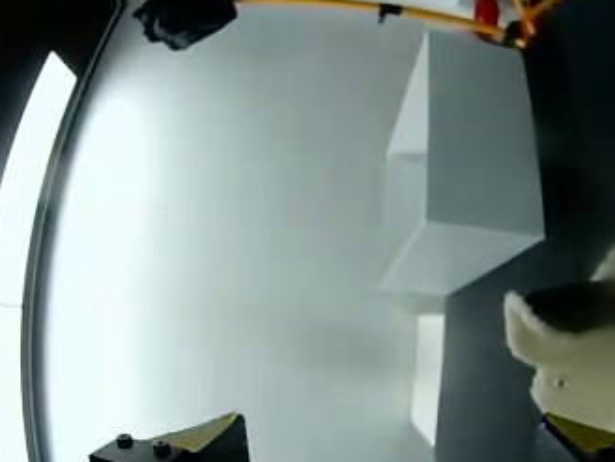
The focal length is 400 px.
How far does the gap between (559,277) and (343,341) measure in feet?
4.138

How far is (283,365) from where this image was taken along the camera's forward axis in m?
1.521

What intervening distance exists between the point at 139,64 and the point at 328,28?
3.588 feet

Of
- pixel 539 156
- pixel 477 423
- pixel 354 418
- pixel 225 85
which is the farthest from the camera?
pixel 225 85

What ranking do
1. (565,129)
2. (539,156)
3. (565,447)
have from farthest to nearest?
1. (539,156)
2. (565,129)
3. (565,447)

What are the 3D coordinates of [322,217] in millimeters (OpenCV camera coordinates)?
(62, -55, 1671)

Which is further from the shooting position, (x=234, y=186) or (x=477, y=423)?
(x=234, y=186)

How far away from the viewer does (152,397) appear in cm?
152.8

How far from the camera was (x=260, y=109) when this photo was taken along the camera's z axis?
1.844 metres

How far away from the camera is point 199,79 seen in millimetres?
1939

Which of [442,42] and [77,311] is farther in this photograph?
[77,311]

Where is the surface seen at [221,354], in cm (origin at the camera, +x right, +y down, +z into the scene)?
(-36.9, 49.1, 155.2)

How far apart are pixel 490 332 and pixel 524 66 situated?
387 millimetres

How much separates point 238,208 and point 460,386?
1.300 meters

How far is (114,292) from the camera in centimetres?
166.4

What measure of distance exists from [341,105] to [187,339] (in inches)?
49.20

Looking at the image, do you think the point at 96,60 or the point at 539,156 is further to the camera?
the point at 96,60

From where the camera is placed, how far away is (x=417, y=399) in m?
1.396

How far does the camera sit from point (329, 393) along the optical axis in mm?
1479

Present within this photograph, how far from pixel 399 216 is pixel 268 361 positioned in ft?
3.248

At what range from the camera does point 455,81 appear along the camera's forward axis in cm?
44.6

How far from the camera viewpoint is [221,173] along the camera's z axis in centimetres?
176.4

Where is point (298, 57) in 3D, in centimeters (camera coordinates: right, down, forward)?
(-8.5, -90.3, 192.7)
